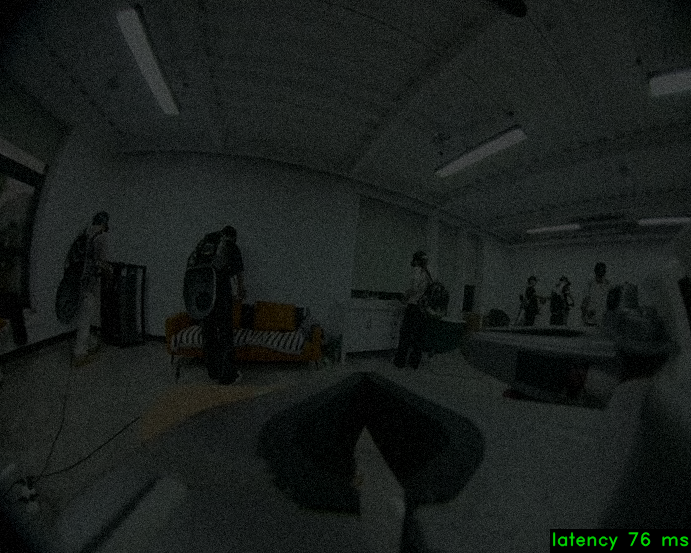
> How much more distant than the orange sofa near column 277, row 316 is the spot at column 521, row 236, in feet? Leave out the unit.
4.5
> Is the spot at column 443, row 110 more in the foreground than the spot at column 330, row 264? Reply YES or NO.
YES.
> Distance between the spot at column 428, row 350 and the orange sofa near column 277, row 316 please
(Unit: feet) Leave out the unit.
7.1
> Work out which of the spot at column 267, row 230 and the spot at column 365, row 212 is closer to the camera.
spot at column 267, row 230
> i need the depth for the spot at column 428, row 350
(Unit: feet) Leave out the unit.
8.3
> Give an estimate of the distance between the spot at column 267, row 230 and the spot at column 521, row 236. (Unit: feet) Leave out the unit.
18.3
